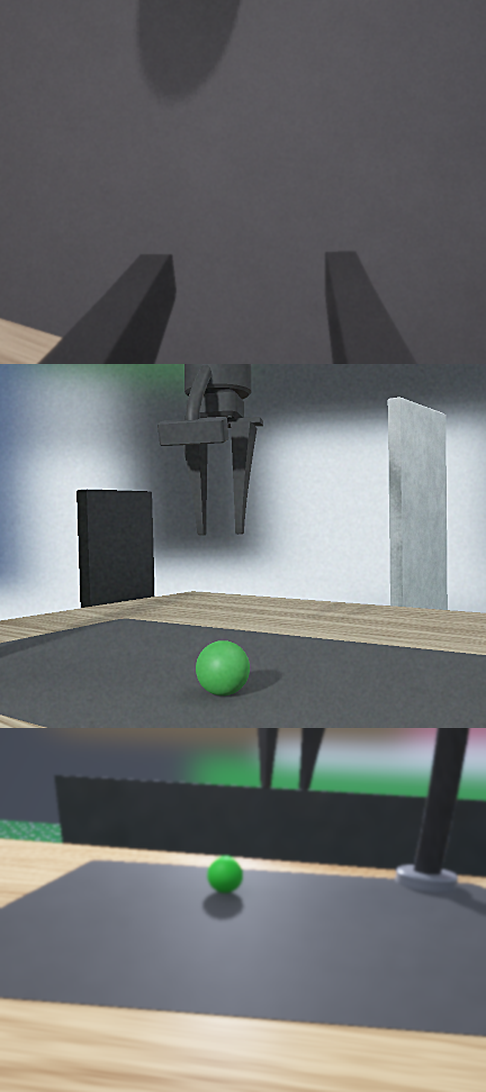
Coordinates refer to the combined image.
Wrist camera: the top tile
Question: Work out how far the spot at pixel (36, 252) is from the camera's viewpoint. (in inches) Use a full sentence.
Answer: Looking through the camera, the spot at pixel (36, 252) is about 11.0 in away.

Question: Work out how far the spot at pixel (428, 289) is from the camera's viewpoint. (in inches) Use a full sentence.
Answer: Looking through the camera, the spot at pixel (428, 289) is about 10.4 in away.

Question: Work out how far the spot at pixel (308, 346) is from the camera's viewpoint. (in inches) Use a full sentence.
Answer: Looking through the camera, the spot at pixel (308, 346) is about 11.3 in away.

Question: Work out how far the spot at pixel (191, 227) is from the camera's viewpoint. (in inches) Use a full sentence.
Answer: Looking through the camera, the spot at pixel (191, 227) is about 10.4 in away.

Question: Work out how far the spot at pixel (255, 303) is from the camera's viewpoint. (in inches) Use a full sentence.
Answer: Looking through the camera, the spot at pixel (255, 303) is about 11.0 in away.

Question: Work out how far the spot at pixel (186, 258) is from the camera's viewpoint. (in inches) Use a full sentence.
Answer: Looking through the camera, the spot at pixel (186, 258) is about 10.7 in away.

